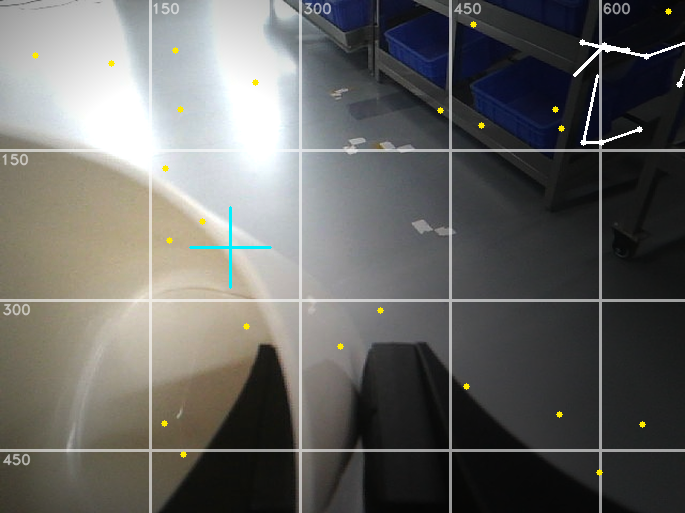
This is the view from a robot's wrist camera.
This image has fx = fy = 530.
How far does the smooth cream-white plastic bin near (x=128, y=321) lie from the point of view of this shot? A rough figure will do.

The smooth cream-white plastic bin near (x=128, y=321) is at a depth of 163mm.

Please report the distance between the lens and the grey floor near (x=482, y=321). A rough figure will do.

The distance from the camera to the grey floor near (x=482, y=321) is 1397mm.

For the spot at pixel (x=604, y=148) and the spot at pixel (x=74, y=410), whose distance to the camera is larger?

Of the two, the spot at pixel (x=604, y=148) and the spot at pixel (x=74, y=410), the farther is the spot at pixel (x=604, y=148).

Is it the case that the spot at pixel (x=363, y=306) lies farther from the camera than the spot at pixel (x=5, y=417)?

Yes

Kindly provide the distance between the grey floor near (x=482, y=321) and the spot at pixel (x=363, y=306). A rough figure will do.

The Euclidean distance from the grey floor near (x=482, y=321) to the spot at pixel (x=363, y=306) measures 318mm.

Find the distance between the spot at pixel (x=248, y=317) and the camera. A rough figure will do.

The distance from the camera to the spot at pixel (x=248, y=317) is 156mm.

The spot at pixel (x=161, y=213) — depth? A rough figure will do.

The range from the camera to the spot at pixel (x=161, y=213) is 132mm.

